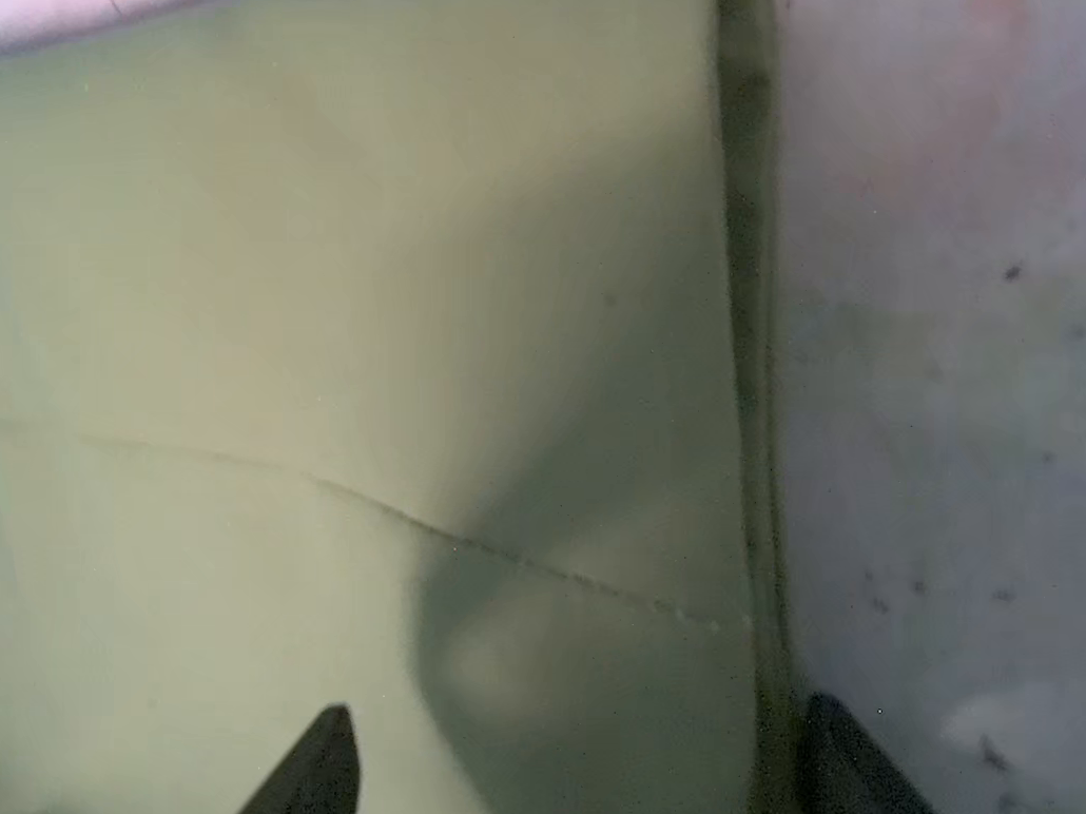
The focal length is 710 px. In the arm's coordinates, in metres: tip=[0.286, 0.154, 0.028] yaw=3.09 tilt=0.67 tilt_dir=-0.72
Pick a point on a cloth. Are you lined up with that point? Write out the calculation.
Cloth: at (282, 295)
Spot straight below the gripper: (625, 662)
Error right in the picture ~ -0.056 m
Error up in the picture ~ 0.052 m
Picture right, in the arm's axes = (cos(yaw), sin(yaw)) = (cos(3.09), sin(3.09)) = (-0.999, 0.052)
Picture up, in the arm's axes = (-sin(yaw), cos(yaw)) = (-0.052, -0.999)
Move = error right * picture right + error up * picture up = -0.056 * (-0.999, 0.052) + 0.052 * (-0.052, -0.999) = (0.053, -0.055) m
New position = tip + move = (0.286, 0.154) + (0.053, -0.055) = (0.339, 0.099) m
Distance to move = sqrt(0.053**2 + (-0.055)**2) = 0.076 m
Lined up (within 0.02 m)? 0.076 >= 0.02, so no
